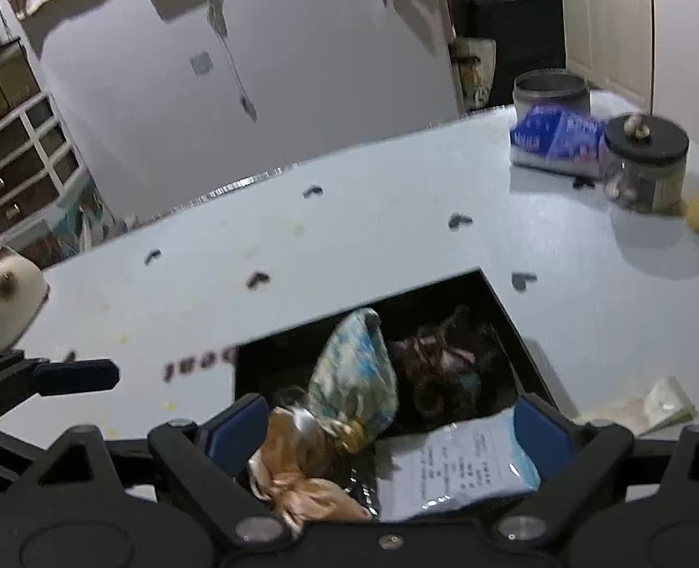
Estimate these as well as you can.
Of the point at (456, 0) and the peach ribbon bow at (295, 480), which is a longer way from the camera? The point at (456, 0).
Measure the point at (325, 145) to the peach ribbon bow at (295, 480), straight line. 116.3cm.
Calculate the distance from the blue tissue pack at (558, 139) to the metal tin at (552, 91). 13.3cm.
